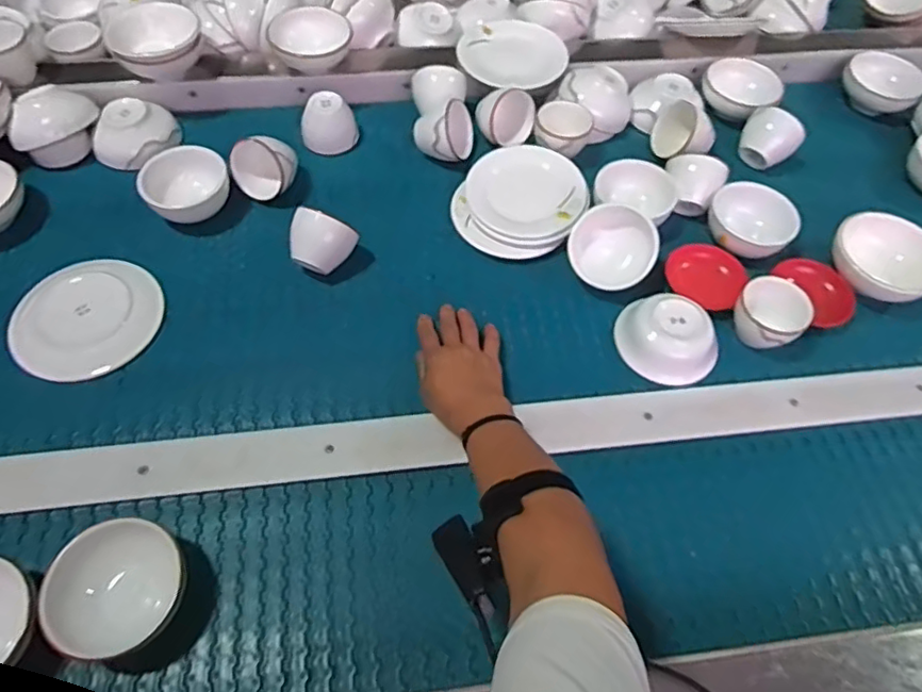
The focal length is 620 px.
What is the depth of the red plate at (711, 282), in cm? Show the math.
Endpoints: (668, 255), (739, 294)
Actual size ≈ 9.5 cm
Size in pixels = √((739 - 668)² + (294 - 255)²) = 81 px
Distance = focal length · actual size / size in pixels = 620 · 9.5 / 81 = 72.7 cm
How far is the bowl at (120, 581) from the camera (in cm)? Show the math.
Endpoints: (39, 589), (182, 589)
Actual size ≈ 12.0 cm
Size in pixels = 182 - 39 = 143 px
Distance = focal length · actual size / size in pixels = 620 · 12.0 / 143 = 52.0 cm
